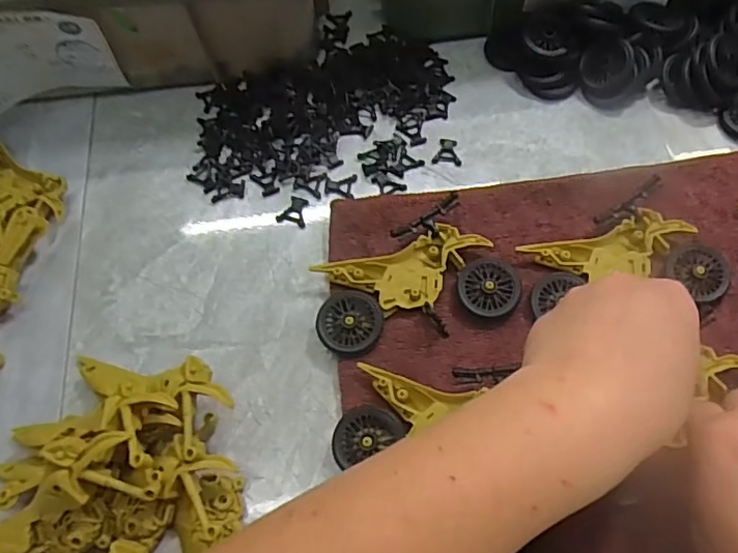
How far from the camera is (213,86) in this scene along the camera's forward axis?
0.448 m

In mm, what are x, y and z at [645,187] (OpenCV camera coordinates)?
(172, -55, 354)

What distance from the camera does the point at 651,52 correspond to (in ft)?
1.334

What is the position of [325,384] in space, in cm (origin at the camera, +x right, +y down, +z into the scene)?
(-2.4, 6.2, 33.9)

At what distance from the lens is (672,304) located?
0.243m

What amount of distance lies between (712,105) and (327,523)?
0.379 meters

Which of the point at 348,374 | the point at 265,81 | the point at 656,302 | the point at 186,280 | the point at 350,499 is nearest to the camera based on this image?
the point at 350,499

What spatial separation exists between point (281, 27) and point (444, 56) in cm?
12.3

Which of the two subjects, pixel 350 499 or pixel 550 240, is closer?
pixel 350 499

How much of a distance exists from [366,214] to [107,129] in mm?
210

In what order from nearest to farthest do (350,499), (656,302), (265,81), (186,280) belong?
(350,499)
(656,302)
(186,280)
(265,81)

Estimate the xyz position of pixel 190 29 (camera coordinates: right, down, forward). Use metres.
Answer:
(-0.118, -0.164, 0.402)

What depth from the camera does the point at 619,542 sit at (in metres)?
0.280

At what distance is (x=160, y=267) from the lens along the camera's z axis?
0.388 metres

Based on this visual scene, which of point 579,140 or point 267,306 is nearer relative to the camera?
point 267,306

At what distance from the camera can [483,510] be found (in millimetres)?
193

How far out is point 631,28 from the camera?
1.332ft

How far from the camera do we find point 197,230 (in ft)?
1.294

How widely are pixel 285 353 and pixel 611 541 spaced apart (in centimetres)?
20.1

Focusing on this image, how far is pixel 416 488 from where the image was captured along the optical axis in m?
0.200

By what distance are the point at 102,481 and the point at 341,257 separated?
17.3 cm

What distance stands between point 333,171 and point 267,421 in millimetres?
173
